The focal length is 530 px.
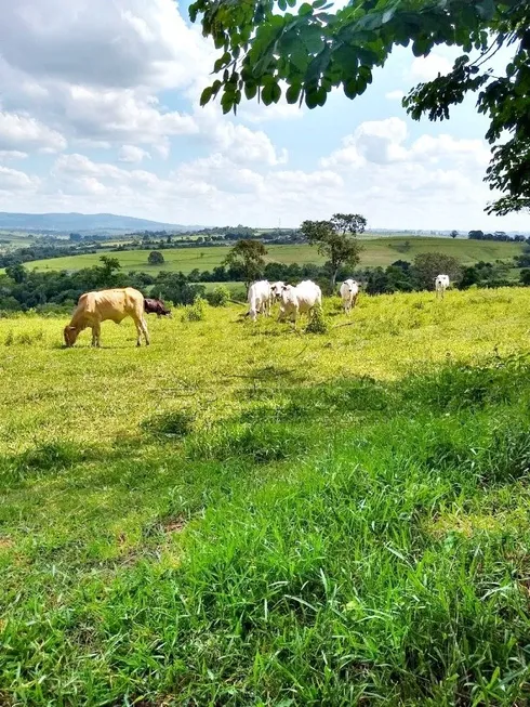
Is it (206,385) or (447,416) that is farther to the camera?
(206,385)

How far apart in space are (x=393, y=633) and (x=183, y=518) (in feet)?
6.92

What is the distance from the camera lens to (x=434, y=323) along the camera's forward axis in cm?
1625

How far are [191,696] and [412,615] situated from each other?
96cm

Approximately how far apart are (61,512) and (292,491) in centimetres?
205

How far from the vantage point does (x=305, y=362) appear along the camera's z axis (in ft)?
37.6

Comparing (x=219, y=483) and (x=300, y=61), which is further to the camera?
(x=219, y=483)

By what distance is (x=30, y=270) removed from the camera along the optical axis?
78.4 metres

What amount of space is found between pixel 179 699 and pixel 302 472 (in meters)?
2.13

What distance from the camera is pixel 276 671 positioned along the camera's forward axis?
85.6 inches

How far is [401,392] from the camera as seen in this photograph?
24.7 ft

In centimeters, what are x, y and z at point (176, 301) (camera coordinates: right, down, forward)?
(-626, -369, 3791)

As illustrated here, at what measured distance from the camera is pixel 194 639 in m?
2.40

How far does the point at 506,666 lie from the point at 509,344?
1051cm

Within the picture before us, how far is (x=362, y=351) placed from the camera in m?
12.4

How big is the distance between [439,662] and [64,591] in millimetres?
2013

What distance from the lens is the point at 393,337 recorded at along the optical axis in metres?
14.2

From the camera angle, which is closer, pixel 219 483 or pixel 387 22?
pixel 387 22

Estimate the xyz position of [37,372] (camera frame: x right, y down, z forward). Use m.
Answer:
(-5.17, 0.44, 12.12)

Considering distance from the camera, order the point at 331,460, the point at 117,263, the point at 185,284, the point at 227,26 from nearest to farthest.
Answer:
the point at 227,26 → the point at 331,460 → the point at 117,263 → the point at 185,284

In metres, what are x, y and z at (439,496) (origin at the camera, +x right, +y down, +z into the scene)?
(1.09, 0.89, 3.32)

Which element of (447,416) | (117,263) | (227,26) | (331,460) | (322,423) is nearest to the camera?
(227,26)

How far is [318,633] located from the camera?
230cm
